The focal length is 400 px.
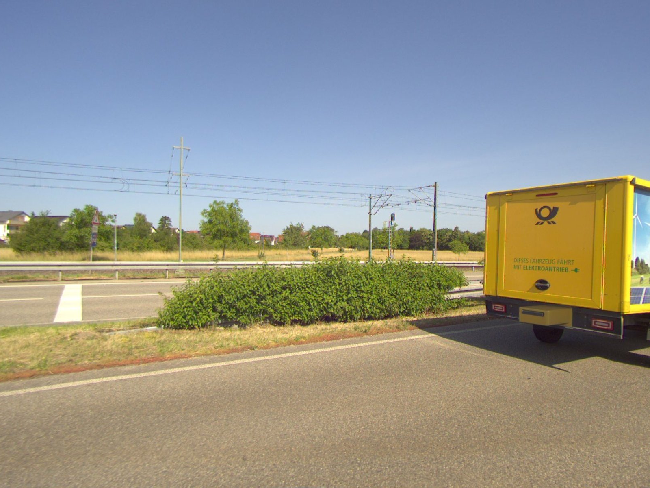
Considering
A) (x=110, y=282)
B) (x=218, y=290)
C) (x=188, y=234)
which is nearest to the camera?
(x=218, y=290)

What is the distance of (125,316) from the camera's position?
26.5 feet

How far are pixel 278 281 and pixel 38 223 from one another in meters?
48.0

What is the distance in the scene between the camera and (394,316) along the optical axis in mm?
7988

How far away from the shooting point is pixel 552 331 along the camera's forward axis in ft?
13.9

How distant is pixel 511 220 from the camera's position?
180 inches

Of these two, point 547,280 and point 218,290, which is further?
point 218,290

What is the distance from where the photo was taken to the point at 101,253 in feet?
145

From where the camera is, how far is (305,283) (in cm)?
851

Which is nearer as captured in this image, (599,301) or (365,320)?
(599,301)

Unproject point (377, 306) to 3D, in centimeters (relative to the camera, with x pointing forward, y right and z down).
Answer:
(886, 114, 133)

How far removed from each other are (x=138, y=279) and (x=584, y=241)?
50.1 ft

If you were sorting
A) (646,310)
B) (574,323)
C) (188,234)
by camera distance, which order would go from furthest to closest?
(188,234) > (646,310) > (574,323)

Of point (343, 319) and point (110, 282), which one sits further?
point (110, 282)

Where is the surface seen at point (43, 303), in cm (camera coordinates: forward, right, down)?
(965, -703, 141)

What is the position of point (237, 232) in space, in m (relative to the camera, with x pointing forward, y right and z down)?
(43.60, -9.62, -1.17)

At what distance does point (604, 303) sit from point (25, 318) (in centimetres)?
967

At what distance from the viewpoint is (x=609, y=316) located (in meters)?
4.97

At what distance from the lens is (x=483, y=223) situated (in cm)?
487

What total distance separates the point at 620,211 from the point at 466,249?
5.42 feet

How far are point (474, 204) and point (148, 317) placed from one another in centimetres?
645

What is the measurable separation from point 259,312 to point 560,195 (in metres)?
5.62

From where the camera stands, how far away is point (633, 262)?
4.74 metres
